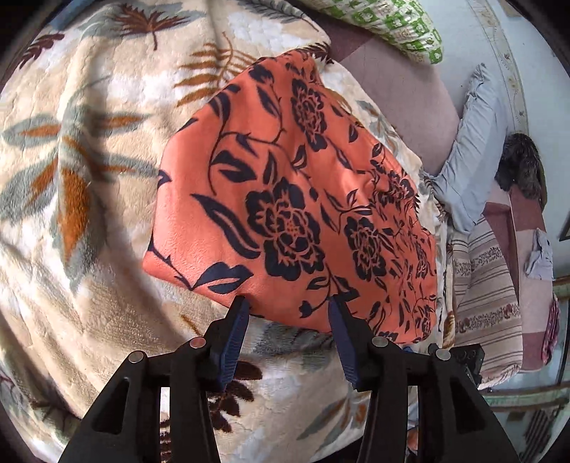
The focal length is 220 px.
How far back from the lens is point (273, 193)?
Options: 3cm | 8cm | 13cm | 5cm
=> 13cm
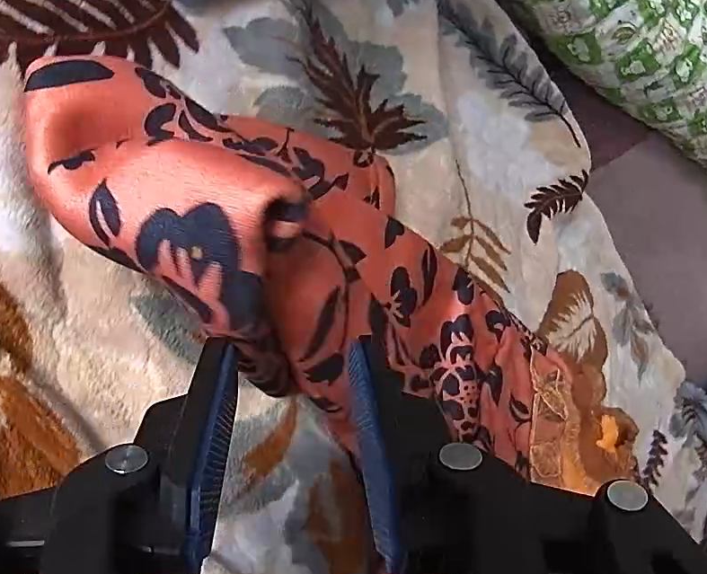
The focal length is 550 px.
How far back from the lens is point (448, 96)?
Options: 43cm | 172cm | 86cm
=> 43cm
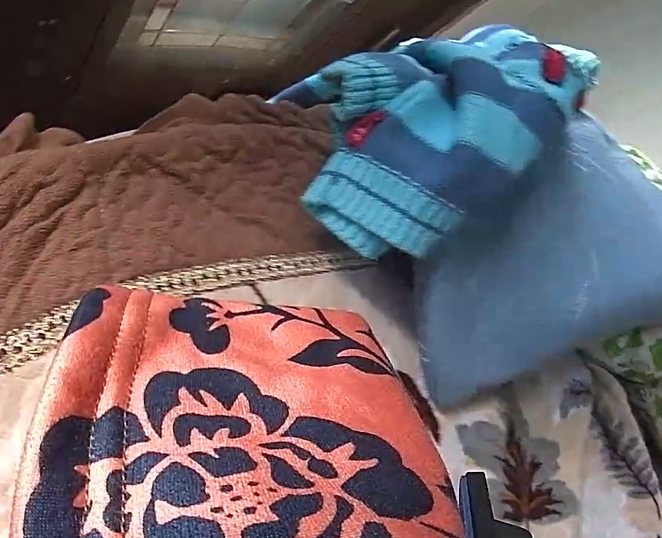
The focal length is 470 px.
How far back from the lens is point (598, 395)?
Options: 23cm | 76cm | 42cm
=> 42cm
